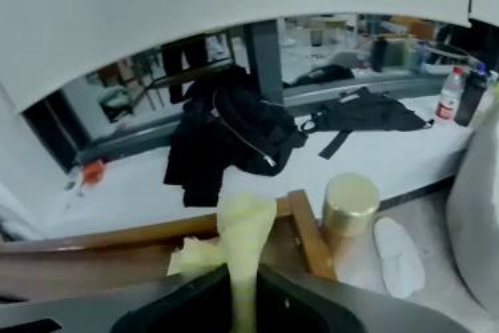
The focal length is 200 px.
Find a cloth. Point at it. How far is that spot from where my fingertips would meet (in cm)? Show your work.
Where the fingertips would meet: pixel (231, 263), depth ≈ 10.7 cm
Cloth: pixel (226, 127), depth ≈ 57.9 cm
Forward = object depth − fingertip depth = 57.9 − 10.7 = 47.2 cm
Right of the fingertips ≈ -4.2 cm
Down from the fingertips ≈ -17.4 cm
Total distance = √(forward² + right² + down²) = √(47.2² + (-4.2)² + (-17.4)²) = 50.5 cm
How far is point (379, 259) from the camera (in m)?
0.650
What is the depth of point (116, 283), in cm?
11.8
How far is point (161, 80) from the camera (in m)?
1.465
